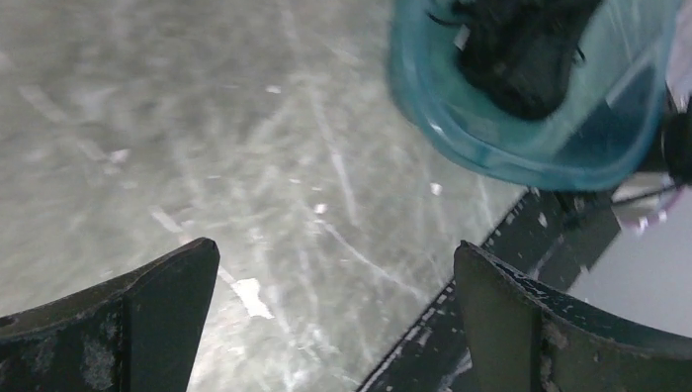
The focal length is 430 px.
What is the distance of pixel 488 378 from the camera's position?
0.110 meters

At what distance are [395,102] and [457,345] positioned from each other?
0.225m

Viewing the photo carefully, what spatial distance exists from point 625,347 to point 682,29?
1.957 ft

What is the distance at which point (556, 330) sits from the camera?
2.95 inches

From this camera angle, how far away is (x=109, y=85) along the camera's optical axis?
10.61 inches

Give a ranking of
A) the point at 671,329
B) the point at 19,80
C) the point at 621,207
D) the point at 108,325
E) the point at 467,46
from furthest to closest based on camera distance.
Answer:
the point at 671,329, the point at 621,207, the point at 467,46, the point at 19,80, the point at 108,325

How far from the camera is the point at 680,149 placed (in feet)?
1.180

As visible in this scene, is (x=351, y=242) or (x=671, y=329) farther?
(x=671, y=329)

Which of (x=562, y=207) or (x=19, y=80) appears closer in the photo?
(x=19, y=80)

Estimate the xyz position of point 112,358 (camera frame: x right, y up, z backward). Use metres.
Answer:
(-0.047, -0.033, -0.085)

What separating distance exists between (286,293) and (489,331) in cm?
23.3

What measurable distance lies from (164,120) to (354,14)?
0.535 ft

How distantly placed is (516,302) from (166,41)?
0.274 m

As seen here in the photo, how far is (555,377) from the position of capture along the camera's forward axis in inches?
2.96

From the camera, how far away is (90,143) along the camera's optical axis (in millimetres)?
267

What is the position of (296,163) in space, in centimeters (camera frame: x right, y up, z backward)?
(-3.7, 2.4, -32.0)

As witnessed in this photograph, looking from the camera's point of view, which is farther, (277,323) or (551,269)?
(551,269)

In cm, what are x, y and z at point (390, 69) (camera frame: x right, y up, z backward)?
(3.7, 10.2, -34.6)

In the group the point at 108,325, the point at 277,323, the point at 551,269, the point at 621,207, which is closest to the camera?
the point at 108,325

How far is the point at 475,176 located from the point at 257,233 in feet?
0.664

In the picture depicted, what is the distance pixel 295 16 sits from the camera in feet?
1.027

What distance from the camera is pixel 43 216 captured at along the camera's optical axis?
0.854 ft

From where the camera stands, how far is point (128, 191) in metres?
0.278
